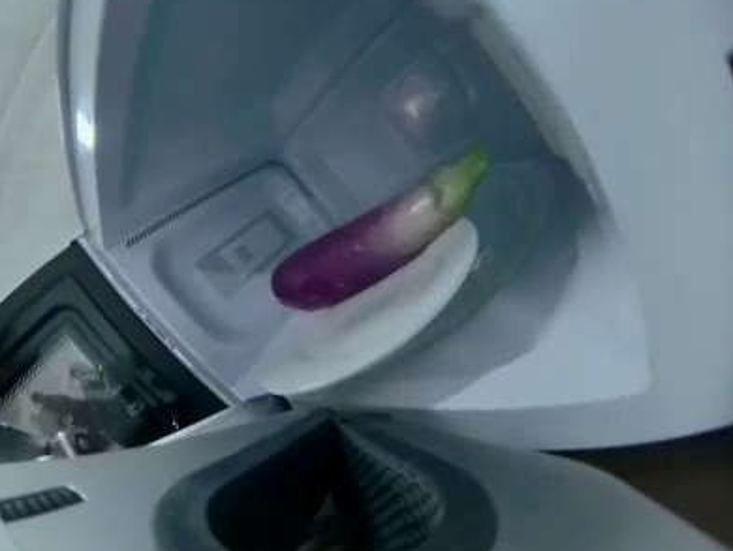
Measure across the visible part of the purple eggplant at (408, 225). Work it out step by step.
Actual size ≈ 14.9 cm
Opposite edges: (279, 299), (479, 186)
Size in the image = sqrt((479 - 279)^2 + (299 - 186)^2) = 230 px
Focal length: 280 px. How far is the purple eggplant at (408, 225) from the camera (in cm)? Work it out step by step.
Distance = focal length * actual size / size in the image = 280 * 14.9 / 230 = 18.1 cm
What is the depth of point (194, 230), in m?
0.28
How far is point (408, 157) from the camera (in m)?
0.30
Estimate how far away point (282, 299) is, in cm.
20.2
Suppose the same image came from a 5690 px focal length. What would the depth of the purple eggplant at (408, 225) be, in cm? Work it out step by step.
Distance = focal length * actual size / size in the image = 5690 * 14.9 / 230 = 368.6 cm
